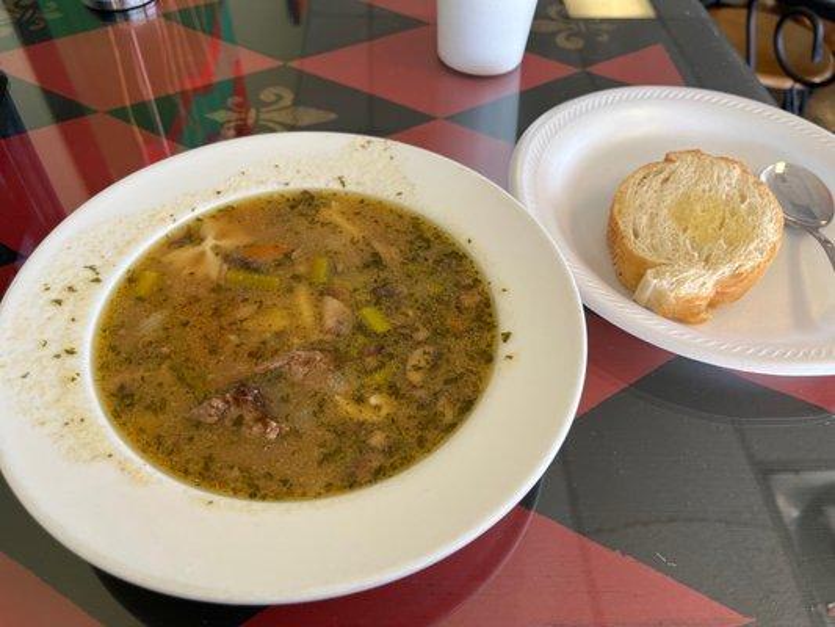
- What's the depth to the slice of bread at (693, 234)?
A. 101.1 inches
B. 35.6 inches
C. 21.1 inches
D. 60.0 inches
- C
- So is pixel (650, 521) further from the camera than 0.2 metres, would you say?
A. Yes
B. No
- A
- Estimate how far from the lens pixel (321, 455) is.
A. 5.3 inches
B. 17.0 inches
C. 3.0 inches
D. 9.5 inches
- B
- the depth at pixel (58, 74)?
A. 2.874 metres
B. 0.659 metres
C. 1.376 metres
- B
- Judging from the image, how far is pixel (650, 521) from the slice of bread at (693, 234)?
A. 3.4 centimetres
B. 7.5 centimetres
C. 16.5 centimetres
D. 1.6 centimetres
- C
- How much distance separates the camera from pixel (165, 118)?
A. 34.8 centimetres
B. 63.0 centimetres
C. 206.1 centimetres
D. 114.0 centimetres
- B
